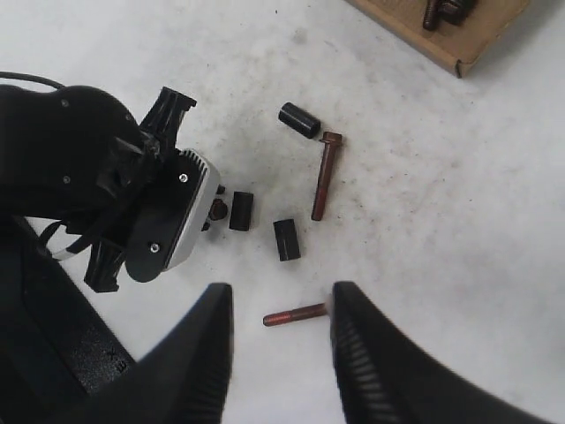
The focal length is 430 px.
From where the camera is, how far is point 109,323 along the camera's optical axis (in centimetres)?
44.8

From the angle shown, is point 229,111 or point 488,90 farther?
point 229,111

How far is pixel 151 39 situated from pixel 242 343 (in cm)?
30.8

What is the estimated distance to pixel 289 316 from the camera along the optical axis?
362 millimetres

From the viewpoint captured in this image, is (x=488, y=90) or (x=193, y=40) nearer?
(x=488, y=90)

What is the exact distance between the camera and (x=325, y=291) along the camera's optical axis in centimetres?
35.8

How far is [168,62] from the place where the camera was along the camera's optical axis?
1.406 ft

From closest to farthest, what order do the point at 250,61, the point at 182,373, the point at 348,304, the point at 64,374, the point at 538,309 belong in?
the point at 182,373 < the point at 348,304 < the point at 538,309 < the point at 250,61 < the point at 64,374

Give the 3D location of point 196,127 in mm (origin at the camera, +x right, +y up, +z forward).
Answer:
(-84, 62, 414)

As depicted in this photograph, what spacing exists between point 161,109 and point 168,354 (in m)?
0.258

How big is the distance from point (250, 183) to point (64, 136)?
198 millimetres

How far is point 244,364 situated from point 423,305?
166mm

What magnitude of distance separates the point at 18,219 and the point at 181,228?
349mm

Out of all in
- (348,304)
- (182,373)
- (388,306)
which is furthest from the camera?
(388,306)

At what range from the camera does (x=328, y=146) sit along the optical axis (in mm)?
349

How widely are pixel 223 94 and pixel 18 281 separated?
0.320 meters

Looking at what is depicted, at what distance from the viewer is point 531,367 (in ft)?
0.982

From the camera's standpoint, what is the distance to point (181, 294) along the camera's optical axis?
414mm

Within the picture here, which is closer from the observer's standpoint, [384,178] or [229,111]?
[384,178]

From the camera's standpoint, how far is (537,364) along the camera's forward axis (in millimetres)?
298

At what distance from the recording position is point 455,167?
1.057ft

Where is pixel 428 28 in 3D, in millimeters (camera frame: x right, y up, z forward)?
(108, 123, 327)

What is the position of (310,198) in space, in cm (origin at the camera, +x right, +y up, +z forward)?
(2.2, -0.5, 36.6)
